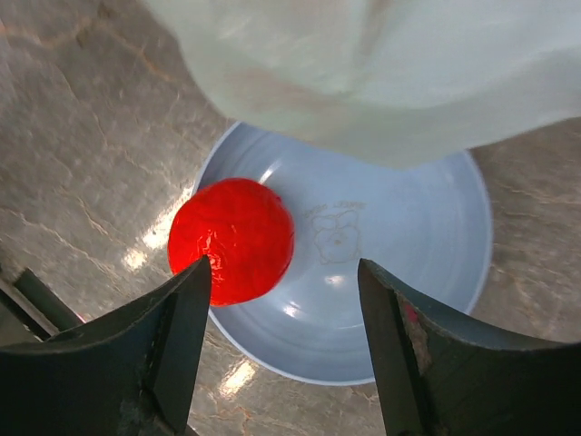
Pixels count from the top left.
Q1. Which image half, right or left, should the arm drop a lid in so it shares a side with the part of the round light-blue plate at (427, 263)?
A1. right

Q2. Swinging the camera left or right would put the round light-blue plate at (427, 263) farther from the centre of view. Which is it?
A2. left

